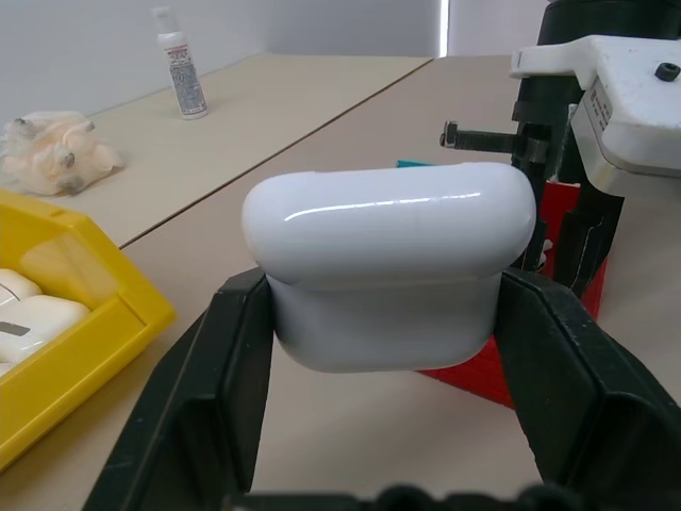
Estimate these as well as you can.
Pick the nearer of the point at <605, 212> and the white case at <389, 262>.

white case at <389, 262>

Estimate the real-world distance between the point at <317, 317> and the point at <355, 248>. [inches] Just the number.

0.8

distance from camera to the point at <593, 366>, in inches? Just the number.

2.4

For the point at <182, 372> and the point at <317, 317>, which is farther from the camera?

point at <317, 317>

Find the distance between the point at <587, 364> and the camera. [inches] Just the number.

2.5

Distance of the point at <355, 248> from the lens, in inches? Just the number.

2.9

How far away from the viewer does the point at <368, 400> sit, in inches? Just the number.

7.0

